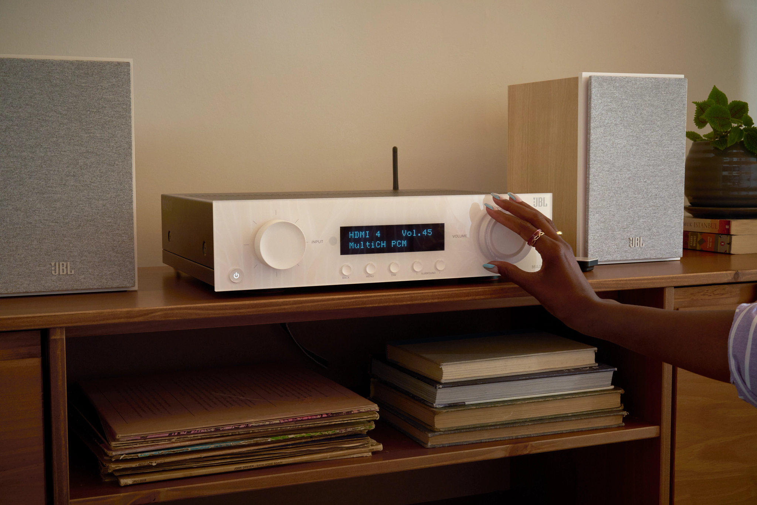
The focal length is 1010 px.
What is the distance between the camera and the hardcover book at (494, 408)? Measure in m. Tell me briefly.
Estimated at 1.32 meters.

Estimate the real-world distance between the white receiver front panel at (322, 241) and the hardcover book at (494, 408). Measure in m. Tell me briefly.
Best guess: 0.33 meters.

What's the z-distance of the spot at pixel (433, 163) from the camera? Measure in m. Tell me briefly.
Estimated at 1.69 meters.

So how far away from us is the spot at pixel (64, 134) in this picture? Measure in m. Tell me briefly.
Close to 1.19 meters.

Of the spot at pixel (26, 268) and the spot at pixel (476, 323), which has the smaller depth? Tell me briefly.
Closer: the spot at pixel (26, 268)

